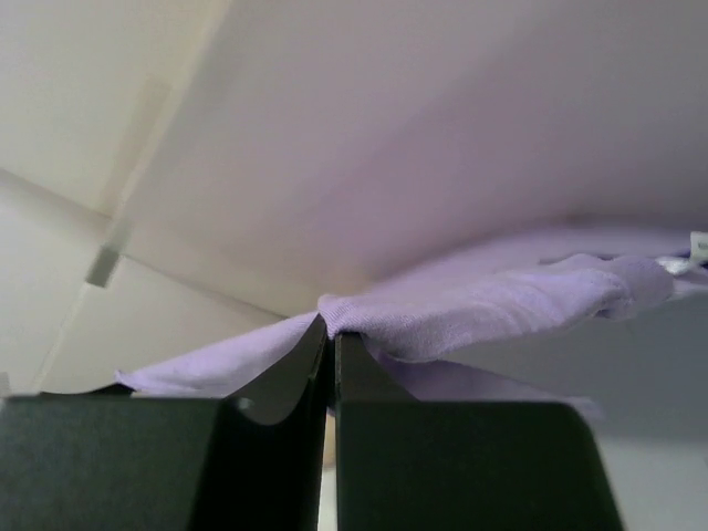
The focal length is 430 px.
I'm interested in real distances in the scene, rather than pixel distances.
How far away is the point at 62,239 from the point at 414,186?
684 millimetres

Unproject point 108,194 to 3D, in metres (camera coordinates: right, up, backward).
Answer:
(-0.409, 0.130, -0.715)

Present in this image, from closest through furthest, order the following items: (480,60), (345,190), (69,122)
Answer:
1. (480,60)
2. (345,190)
3. (69,122)

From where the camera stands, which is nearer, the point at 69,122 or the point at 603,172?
the point at 603,172

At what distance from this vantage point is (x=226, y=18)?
1.108ft

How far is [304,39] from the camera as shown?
0.329 meters

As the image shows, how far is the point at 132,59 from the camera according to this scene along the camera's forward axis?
1.430ft

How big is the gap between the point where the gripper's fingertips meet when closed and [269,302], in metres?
0.789

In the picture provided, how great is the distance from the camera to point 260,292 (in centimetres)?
87.0

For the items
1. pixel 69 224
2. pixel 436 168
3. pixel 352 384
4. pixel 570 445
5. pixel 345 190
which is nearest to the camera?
pixel 570 445

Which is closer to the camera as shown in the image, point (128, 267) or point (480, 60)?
point (480, 60)

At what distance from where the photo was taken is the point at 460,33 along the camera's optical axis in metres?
0.289

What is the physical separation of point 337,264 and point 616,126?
423 mm

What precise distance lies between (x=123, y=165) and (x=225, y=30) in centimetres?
35.4

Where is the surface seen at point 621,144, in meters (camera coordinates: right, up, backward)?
(0.221, 0.106, -0.355)

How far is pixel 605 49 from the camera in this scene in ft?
0.925

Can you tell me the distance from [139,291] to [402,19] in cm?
76.8

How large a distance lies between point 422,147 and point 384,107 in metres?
0.058

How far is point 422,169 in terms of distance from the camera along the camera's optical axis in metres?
0.431

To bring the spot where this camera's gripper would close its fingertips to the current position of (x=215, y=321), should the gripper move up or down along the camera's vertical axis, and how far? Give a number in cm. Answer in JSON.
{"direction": "down", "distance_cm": 9.1}

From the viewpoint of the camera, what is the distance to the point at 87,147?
23.40 inches

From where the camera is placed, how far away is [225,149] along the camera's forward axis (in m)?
0.470

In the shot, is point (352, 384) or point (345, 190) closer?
point (352, 384)

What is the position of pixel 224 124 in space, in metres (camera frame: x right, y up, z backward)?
(-0.131, 0.149, -0.434)

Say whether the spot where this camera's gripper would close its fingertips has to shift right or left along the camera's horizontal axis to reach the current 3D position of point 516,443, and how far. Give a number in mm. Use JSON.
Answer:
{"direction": "right", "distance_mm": 18}

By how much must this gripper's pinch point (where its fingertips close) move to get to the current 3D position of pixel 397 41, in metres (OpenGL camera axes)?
(0.037, 0.179, -0.154)

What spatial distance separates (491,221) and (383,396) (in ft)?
1.472
